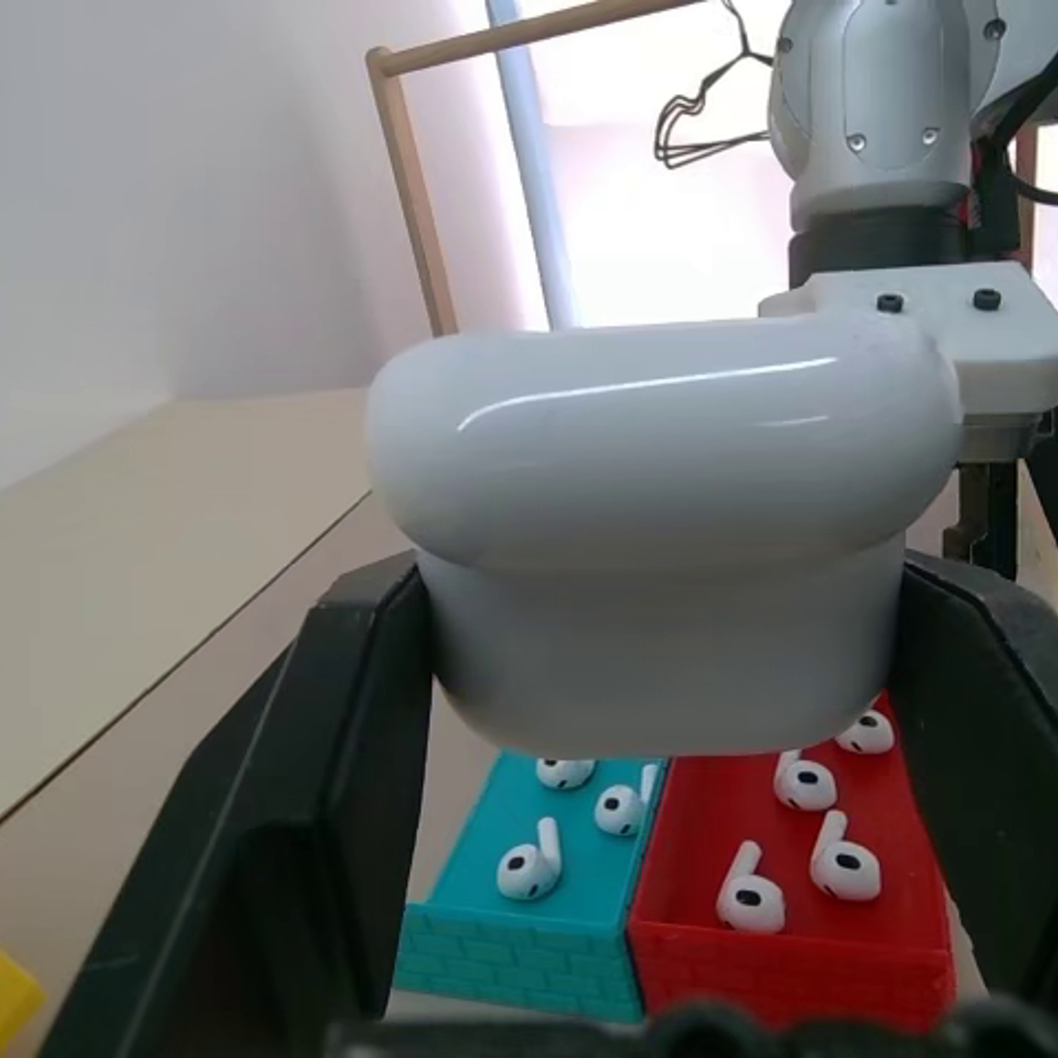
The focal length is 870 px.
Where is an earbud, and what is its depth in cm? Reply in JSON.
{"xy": [843, 865], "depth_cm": 23.0}
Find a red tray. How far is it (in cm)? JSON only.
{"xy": [847, 959], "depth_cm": 18.4}
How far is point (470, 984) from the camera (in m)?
0.223
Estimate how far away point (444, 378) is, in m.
0.078
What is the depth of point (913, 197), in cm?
22.7
